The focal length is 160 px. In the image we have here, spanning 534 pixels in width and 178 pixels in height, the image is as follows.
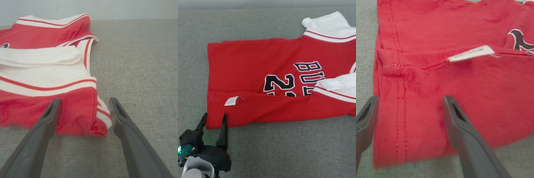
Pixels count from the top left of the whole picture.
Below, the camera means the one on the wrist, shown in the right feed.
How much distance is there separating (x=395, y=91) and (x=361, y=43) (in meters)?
0.075

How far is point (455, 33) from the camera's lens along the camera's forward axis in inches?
7.49

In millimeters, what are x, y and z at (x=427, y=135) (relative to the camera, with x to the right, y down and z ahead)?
(-11, 29, 103)

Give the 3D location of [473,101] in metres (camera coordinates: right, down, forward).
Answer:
(0.019, 0.009, 0.122)

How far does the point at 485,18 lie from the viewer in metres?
0.226

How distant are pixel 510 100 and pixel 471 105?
0.028 m

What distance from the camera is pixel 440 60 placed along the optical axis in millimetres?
142

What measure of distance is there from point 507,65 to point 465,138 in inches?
3.31

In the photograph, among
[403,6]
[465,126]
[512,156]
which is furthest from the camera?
[403,6]

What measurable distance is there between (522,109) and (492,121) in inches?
0.96

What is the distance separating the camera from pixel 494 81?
0.428ft

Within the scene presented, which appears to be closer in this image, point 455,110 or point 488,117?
point 455,110

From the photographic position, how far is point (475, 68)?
13.3 centimetres

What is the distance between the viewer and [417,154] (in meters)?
0.096

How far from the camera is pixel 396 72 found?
121 millimetres

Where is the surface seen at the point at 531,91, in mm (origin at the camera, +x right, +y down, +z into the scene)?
(62, 2, 133)

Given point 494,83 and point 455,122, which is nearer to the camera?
point 455,122

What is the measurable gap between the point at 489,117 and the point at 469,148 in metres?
0.049

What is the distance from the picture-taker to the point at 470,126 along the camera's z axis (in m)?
0.083

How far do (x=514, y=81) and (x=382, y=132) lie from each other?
0.103 m

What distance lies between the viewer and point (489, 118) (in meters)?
0.117

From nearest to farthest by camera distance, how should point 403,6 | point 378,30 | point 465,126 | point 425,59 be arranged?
point 465,126
point 425,59
point 378,30
point 403,6

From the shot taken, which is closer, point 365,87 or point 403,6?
point 365,87
